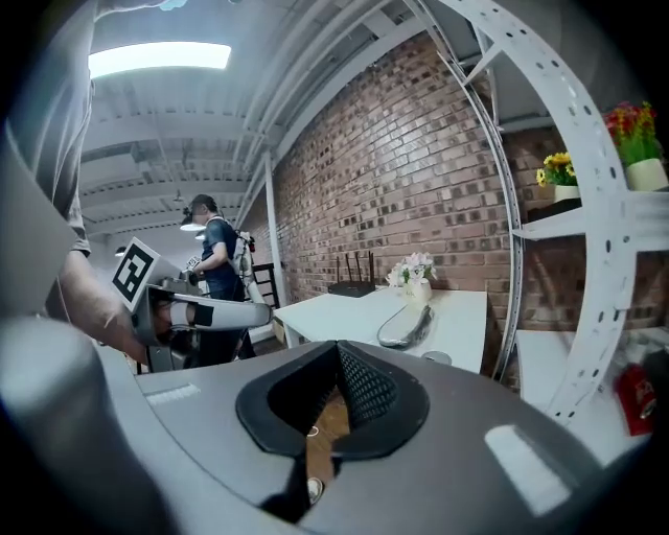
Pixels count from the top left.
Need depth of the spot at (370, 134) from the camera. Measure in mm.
~831 mm
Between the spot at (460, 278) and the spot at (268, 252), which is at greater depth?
the spot at (268, 252)
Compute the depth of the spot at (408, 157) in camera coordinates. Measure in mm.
~700 mm
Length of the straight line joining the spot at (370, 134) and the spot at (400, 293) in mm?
~991 mm
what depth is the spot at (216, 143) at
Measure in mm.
~1767 mm
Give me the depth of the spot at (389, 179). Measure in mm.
~812 mm
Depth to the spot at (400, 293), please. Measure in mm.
~759 mm
